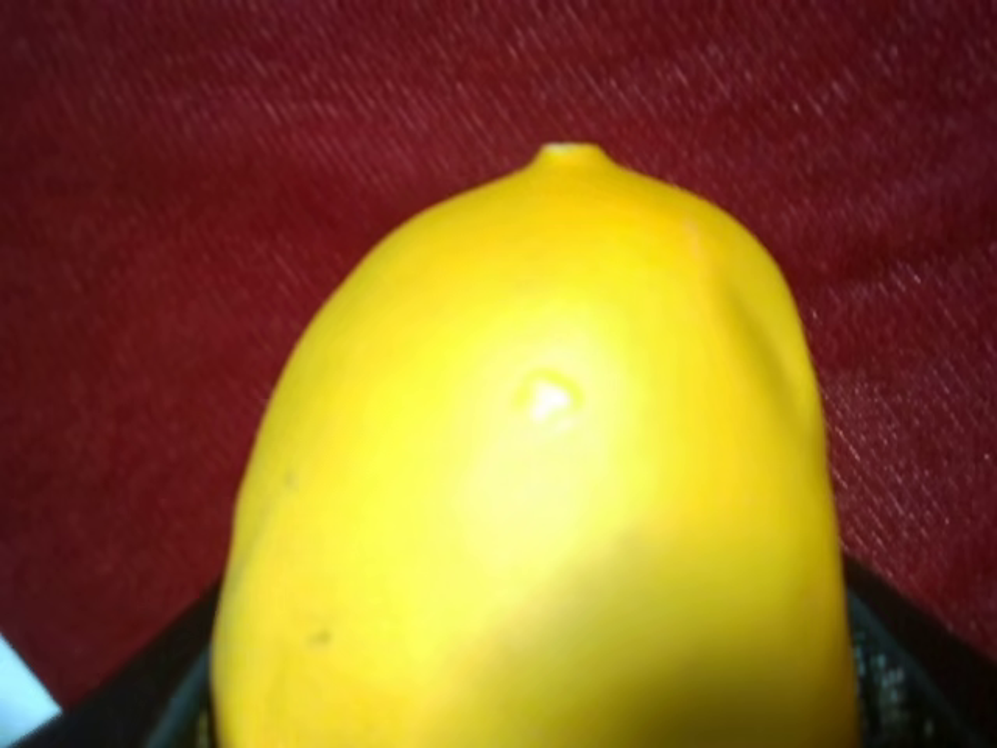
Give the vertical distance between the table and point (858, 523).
0 millimeters
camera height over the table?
175 millimeters
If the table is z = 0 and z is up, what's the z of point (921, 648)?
94 millimeters
